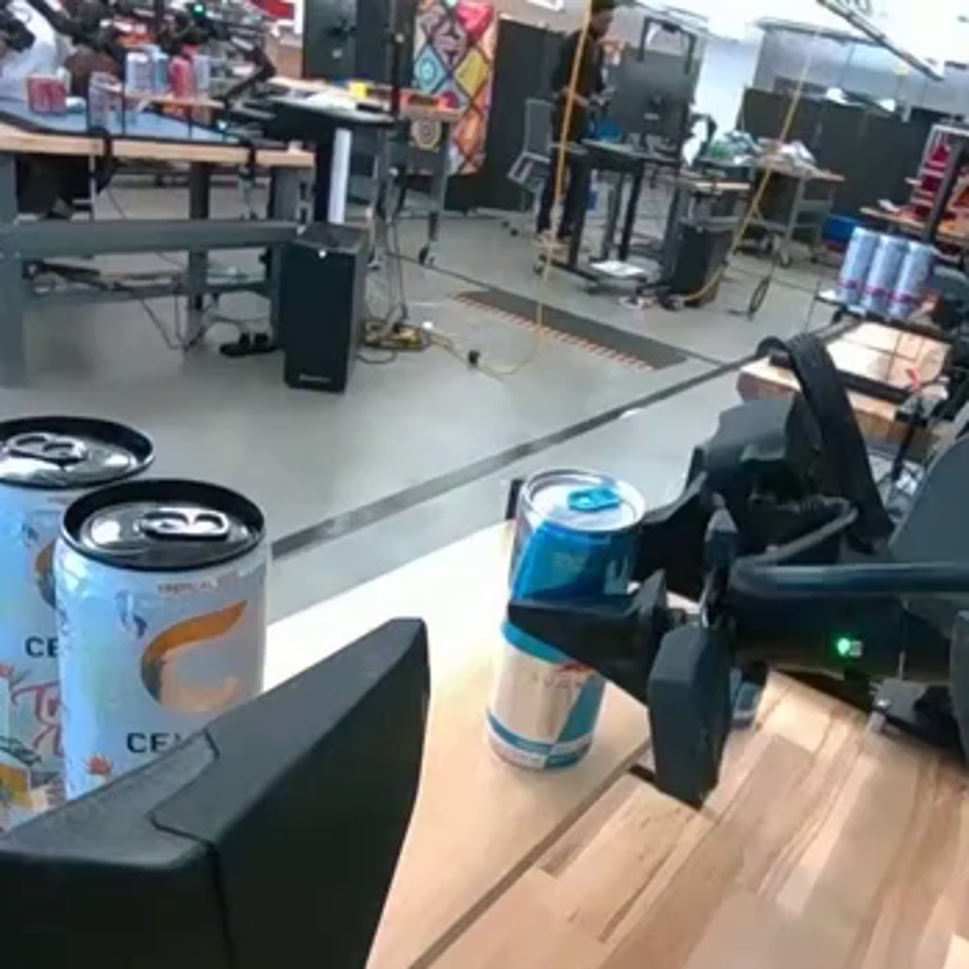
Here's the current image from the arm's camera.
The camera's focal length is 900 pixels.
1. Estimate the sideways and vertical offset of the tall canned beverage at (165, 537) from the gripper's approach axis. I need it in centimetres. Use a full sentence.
In the gripper's own frame, pointing the fingers straight at the tall canned beverage at (165, 537) calls for a shift of 13.2 cm left and 3.7 cm down.
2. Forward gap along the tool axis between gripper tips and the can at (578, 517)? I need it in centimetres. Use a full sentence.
Along the gripper's pointing direction, the can at (578, 517) lies ahead of the fingertips by 24.9 cm.
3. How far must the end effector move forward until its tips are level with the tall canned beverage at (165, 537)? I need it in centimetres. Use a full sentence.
In the gripper's forward direction, the gap from the tips to the tall canned beverage at (165, 537) measures 13.2 cm.
